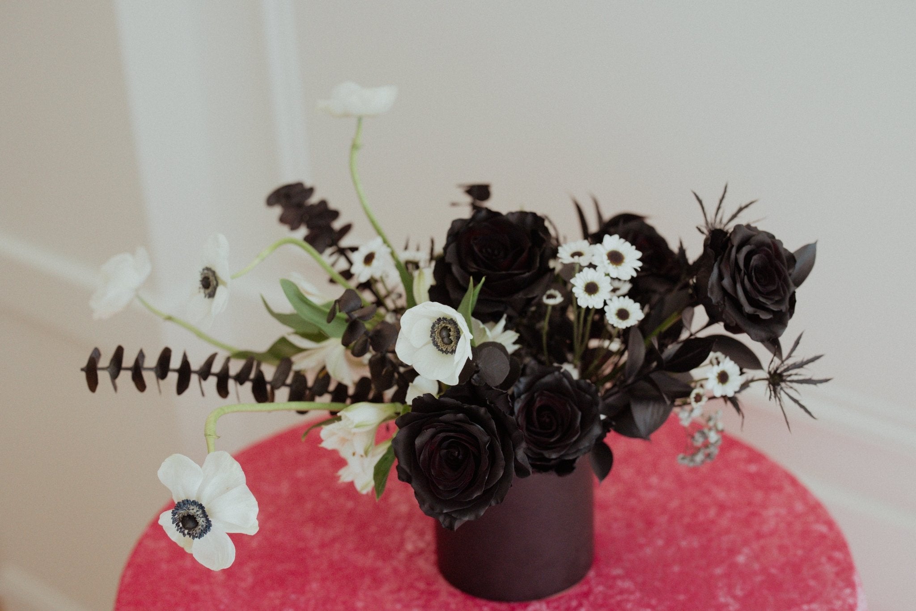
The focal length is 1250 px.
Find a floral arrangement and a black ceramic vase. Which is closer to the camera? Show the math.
Floral arrangement: pixel (472, 347), depth ≈ 89.7 cm
Black ceramic vase: pixel (525, 540), depth ≈ 99.3 cm
Comparison: 89.7 < 99.3
Closer to the camera: floral arrangement
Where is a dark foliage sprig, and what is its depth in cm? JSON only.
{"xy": [226, 376], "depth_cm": 97.0}
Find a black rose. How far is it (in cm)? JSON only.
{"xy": [460, 452], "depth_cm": 86.1}
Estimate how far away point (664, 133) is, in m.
1.221
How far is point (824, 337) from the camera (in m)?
1.205
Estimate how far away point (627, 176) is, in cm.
126.1
